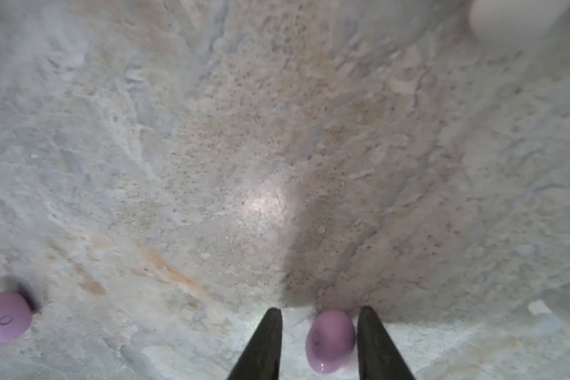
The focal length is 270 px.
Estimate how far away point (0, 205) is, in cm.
10.5
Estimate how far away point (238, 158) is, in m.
0.082
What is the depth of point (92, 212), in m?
0.099
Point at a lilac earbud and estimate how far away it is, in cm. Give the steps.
Location: (330, 341)
Edges: (307, 335), (353, 348)
Apparent size = √((353 − 307)² + (348 − 335)²) = 48 px
Actual size ≈ 1.7 cm
Distance from the camera = focal length × actual size / apparent size = 270 × 1.7 / 48 = 9.6 cm
